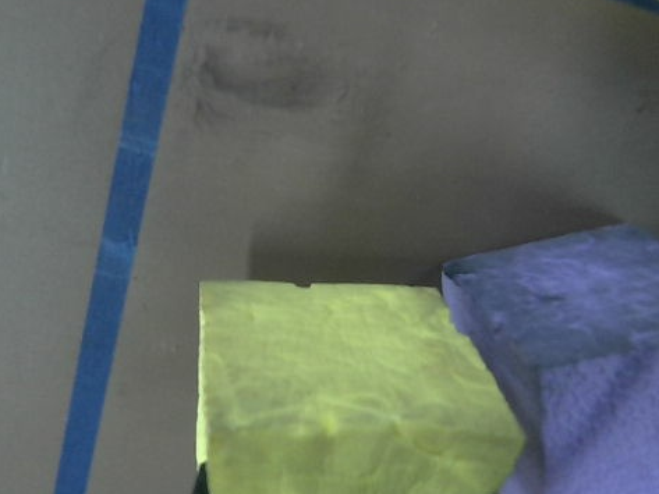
Is the distance from the camera to the point at 615,395 smaller than the distance from the camera to the point at 595,267? Yes
Is the distance from the camera to the point at 52,50 smaller than the distance from the camera to the point at 557,135? Yes
Does the gap between the lens and the point at 574,159 exceed 31 centimeters? No
